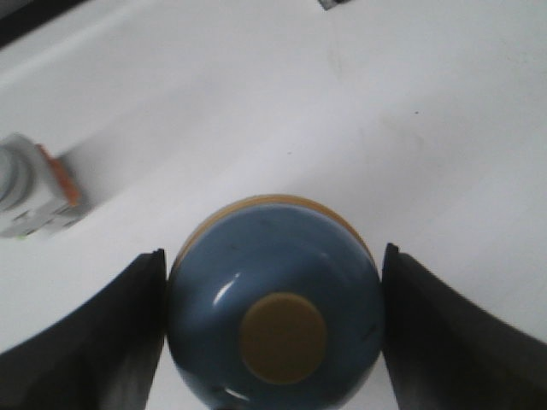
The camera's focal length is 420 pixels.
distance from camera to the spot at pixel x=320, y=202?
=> 23.8 centimetres
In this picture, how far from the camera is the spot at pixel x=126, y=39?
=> 25.5 centimetres
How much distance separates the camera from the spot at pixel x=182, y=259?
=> 10.7 centimetres
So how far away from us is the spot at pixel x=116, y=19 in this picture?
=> 25.8 centimetres
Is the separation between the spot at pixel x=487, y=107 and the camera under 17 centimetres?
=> No
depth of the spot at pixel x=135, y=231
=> 22.8 centimetres
